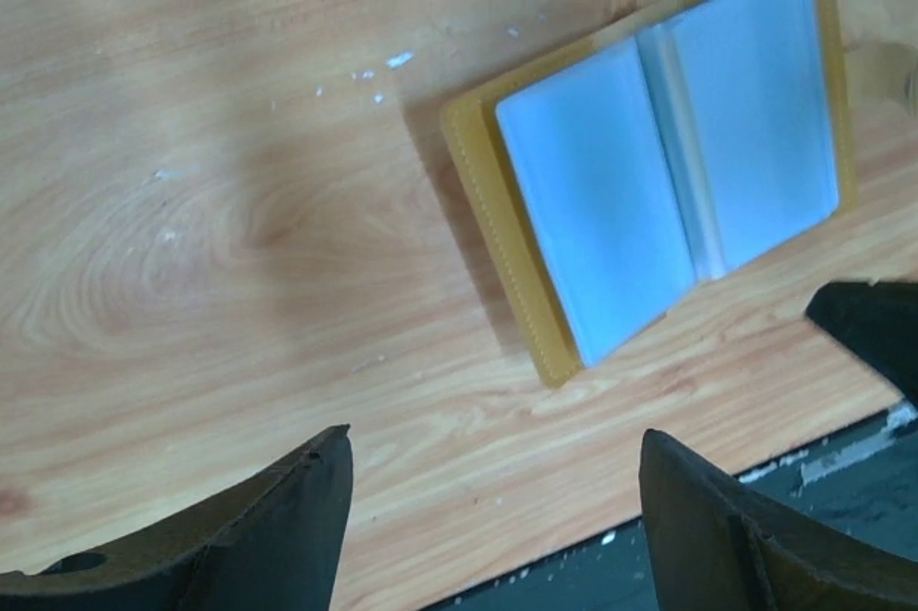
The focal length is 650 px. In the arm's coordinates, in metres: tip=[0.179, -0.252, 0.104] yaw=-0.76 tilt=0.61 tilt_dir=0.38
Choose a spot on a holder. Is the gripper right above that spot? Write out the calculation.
Holder: pixel (670, 174)
Spot straight below the gripper: (421, 326)
Offset right in the image ≈ 0.090 m
Offset up in the image ≈ 0.055 m
Image right, in the arm's axes = (cos(yaw), sin(yaw)) = (cos(-0.76), sin(-0.76)) = (0.725, -0.689)
Image up, in the arm's axes = (-sin(yaw), cos(yaw)) = (0.689, 0.725)
Move = offset right × image right + offset up × image up = 0.090 × (0.725, -0.689) + 0.055 × (0.689, 0.725) = (0.103, -0.022) m
Target = tip + move = (0.179, -0.252) + (0.103, -0.022) = (0.282, -0.274) m
Length of the move = √(0.103² + (-0.022)²) = 0.105 m
Lined up (within 0.02 m)? 0.105 ≥ 0.02, so no
